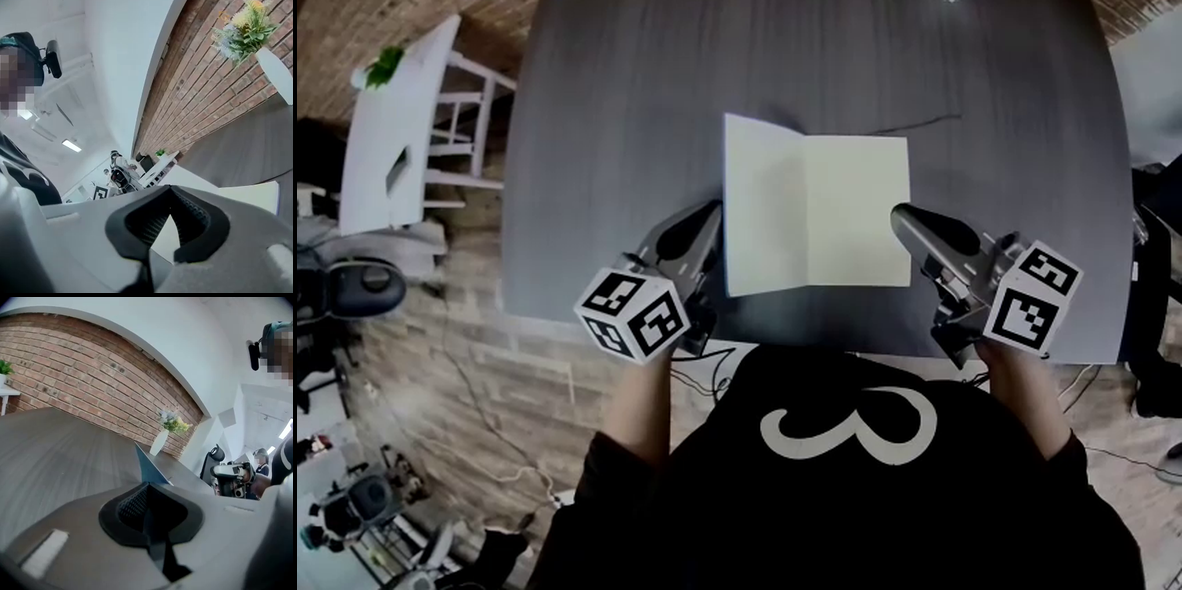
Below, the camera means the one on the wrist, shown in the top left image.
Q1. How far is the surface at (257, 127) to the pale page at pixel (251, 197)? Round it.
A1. 29cm.

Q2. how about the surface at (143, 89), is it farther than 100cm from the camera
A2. No.

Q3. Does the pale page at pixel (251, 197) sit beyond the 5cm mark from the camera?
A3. Yes.

